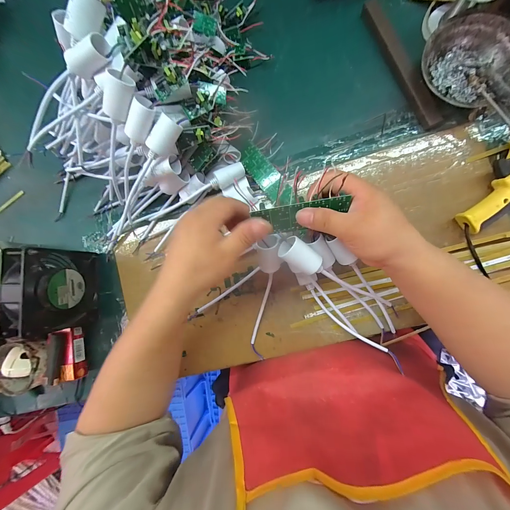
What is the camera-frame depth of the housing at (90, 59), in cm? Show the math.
Opposite edges: (68, 71), (108, 43)
Actual span parallel to the image plane ≈ 5.1 cm
Span in the image = √((108 - 68)² + (71 - 43)²) = 49 px
Focal length ≈ 230 px
Depth = focal length · actual span / span in the image = 230 · 5.1 / 49 = 23.9 cm
